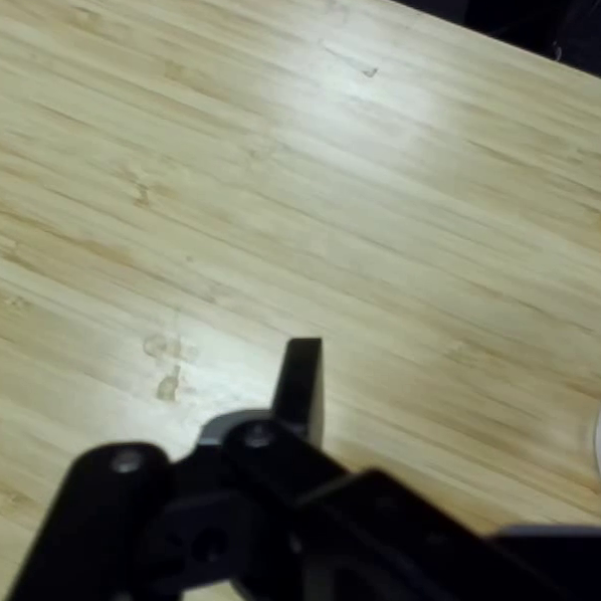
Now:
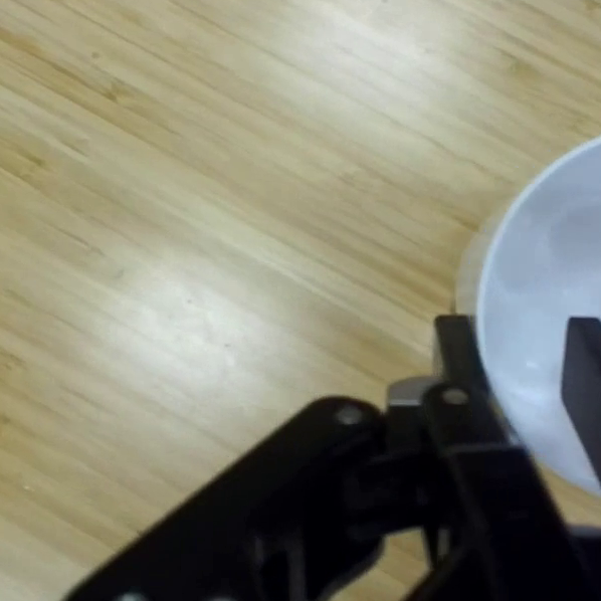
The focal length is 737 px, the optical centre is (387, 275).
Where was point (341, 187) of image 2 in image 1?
[448, 365]
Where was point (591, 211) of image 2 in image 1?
out of view
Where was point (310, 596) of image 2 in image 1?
on the gripper
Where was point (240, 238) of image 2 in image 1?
[356, 430]
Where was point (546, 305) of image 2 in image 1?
out of view
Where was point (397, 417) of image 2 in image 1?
on the gripper
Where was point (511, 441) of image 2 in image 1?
on the gripper
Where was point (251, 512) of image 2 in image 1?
on the gripper
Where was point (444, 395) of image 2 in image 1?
on the gripper
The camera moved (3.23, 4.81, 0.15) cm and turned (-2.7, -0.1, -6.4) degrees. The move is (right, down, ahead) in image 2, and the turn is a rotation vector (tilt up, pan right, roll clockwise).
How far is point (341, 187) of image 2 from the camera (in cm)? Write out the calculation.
Same point in image 1: (448, 365)
Lens distortion: small
Corrected for the turn = (448, 365) rotated by (2.7, 0.1, 6.4) degrees = (441, 336)
Shift in y = 336 - 187 = 149 px
Pixels from centre = 336 - 275 = 61 px
Depth = (focal length · move down - pixels from centre · move ahead) / shift = (737 · 4.81 - 61 · 0.15) / 149 = (3544.97 - 9.15) / 149 = 3535.82 / 149 = 23.7 cm
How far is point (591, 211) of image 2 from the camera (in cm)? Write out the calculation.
Same point in image 1: out of view, so can't triangulate
Depth by eye ≈ 21.3 cm
